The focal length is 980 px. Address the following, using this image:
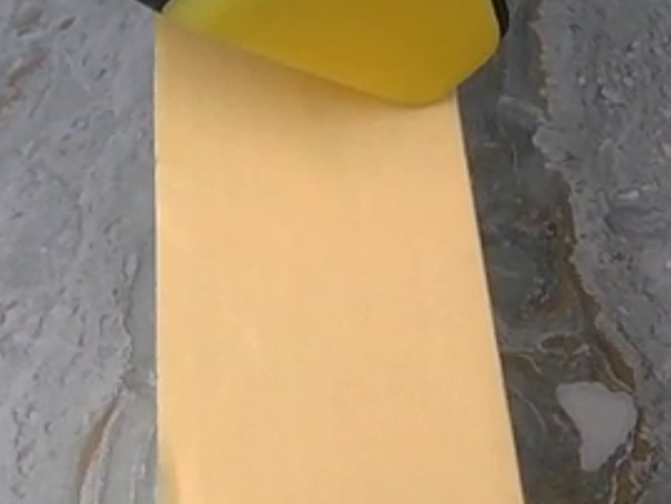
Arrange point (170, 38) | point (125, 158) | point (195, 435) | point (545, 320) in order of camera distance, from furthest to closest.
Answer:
point (125, 158) → point (545, 320) → point (170, 38) → point (195, 435)

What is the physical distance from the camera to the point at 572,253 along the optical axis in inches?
9.52

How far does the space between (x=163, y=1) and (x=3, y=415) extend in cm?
13.8

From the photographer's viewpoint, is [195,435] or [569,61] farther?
[569,61]

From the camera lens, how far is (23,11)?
0.919ft

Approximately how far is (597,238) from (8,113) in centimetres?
15.2

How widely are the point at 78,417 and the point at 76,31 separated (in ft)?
0.363

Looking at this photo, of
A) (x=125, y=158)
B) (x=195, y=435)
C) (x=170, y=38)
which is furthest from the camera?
(x=125, y=158)

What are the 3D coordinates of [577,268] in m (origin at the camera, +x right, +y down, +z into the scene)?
(0.061, 0.004, 0.240)

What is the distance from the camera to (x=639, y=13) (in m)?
0.283

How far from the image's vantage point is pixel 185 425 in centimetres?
11.8

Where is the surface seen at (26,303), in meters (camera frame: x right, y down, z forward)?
(-0.070, 0.012, 0.236)

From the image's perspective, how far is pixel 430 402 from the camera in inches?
4.54

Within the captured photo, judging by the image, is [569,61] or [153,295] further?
[569,61]

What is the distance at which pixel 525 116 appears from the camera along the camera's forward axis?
26.3 cm

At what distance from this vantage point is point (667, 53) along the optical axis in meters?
0.275

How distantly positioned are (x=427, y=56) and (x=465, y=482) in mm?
53

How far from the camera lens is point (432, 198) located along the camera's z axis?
0.417 ft

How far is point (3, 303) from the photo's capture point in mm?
236

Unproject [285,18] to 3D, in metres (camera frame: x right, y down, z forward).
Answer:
(-0.005, -0.026, 0.114)

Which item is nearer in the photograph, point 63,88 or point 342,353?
point 342,353
